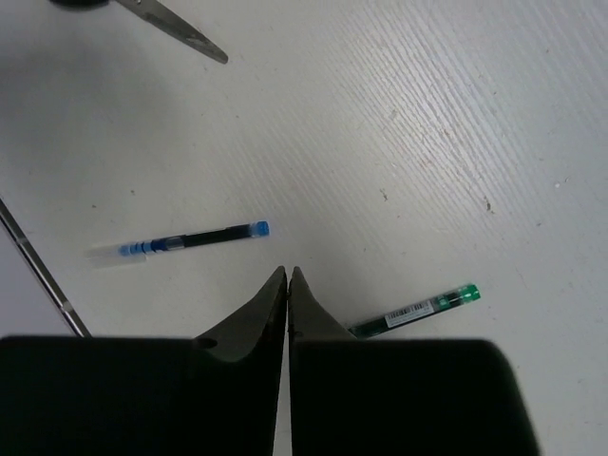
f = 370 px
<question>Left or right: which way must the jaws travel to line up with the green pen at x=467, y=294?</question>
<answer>Should be right.</answer>
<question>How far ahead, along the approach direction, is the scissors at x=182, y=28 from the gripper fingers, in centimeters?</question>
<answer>17.6 centimeters ahead.</answer>
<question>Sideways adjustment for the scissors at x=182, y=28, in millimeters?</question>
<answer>About 75 millimeters to the left, I think.</answer>
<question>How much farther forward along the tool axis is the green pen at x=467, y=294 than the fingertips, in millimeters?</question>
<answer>Still 33 millimeters.</answer>
